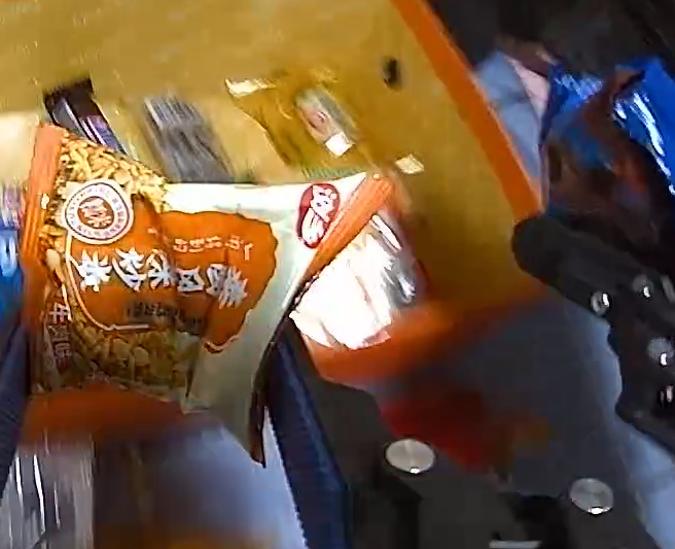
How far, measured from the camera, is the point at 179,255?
0.11 meters

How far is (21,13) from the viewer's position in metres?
0.29

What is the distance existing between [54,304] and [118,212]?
21 mm

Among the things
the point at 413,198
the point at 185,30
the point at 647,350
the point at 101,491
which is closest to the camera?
the point at 647,350

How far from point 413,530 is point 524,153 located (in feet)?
1.55

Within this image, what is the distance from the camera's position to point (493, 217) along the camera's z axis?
34.9 centimetres

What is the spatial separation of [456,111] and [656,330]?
0.714 ft

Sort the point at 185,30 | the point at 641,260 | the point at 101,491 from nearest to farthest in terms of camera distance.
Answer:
the point at 641,260
the point at 101,491
the point at 185,30

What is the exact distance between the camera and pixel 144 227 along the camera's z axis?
4.31 inches

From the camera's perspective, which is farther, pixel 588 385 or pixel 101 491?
pixel 588 385

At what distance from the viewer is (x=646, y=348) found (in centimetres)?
17.5

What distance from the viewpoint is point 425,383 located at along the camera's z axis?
37.1 centimetres

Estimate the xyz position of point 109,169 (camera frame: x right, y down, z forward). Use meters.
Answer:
(-0.042, -0.019, 0.112)

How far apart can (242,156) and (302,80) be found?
0.229 ft

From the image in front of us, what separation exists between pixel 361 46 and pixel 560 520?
38.5 centimetres

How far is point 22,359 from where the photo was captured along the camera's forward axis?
10.4 cm

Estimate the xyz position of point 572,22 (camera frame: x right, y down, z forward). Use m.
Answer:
(0.199, -0.186, 0.458)

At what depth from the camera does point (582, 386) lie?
0.44m

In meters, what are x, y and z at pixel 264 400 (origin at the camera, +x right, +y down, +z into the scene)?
(-0.013, 0.023, 0.115)

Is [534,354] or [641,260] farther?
[534,354]

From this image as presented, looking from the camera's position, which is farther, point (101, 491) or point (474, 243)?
point (474, 243)

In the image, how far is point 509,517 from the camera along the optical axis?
0.273ft

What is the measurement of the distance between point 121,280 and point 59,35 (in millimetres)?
267
